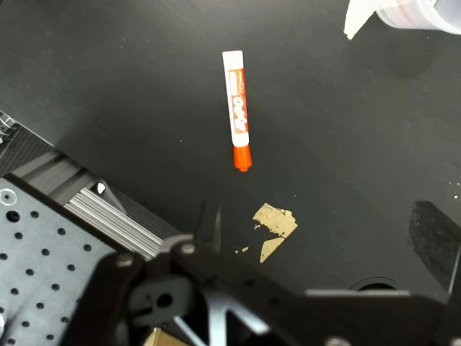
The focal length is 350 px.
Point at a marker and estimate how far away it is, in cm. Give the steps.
Location: (238, 103)
Edges: (232, 51), (242, 172)
Apparent size = √((242 − 232)² + (172 − 51)²) = 121 px
Real size ≈ 12.5 cm
Distance from the camera = focal length × real size / apparent size = 350 × 12.5 / 121 = 36.2 cm
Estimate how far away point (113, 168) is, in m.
0.375
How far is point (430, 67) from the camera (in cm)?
37.4
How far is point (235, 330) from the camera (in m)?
0.100
